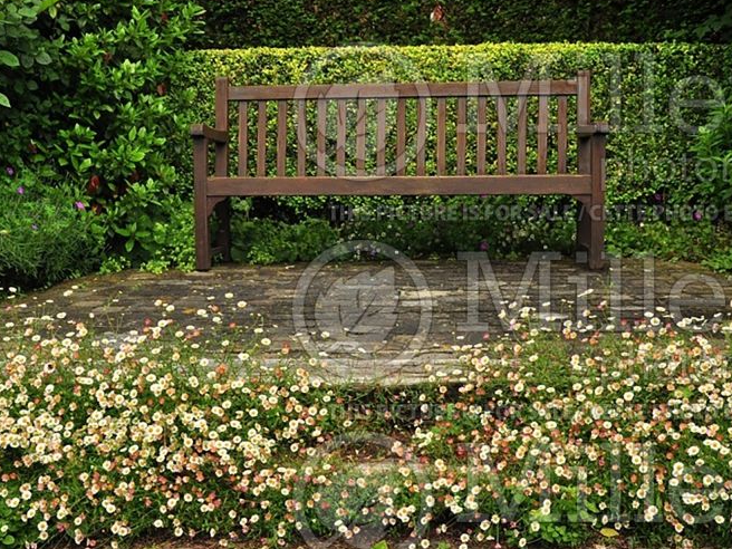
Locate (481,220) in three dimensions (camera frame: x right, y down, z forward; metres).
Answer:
(0.81, -0.38, 6.34)

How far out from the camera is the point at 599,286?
4687 mm

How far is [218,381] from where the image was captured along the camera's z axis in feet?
9.47

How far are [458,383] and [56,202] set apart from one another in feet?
10.8

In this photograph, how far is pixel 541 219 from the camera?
658 centimetres

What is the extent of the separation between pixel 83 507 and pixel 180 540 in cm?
30

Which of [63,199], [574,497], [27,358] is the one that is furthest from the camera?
[63,199]

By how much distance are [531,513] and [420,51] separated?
4.50 meters

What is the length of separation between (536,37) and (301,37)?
1.88 metres

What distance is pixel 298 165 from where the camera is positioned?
548 centimetres

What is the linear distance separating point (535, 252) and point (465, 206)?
703 mm

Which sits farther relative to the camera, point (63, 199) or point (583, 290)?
point (63, 199)

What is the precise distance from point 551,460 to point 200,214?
324 cm

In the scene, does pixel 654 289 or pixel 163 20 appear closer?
pixel 654 289

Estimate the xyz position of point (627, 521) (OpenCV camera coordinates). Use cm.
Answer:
(75, 70, 256)

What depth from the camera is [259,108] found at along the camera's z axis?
5.60 m

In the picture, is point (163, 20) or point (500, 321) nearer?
point (500, 321)

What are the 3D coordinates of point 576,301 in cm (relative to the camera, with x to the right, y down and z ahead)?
(99, 13, 422)

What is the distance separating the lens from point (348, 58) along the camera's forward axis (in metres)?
6.38

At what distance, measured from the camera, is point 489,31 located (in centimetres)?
725

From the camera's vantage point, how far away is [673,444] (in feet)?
8.73

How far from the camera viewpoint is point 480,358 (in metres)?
3.02

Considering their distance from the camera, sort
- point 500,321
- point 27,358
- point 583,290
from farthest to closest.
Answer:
point 583,290 → point 500,321 → point 27,358
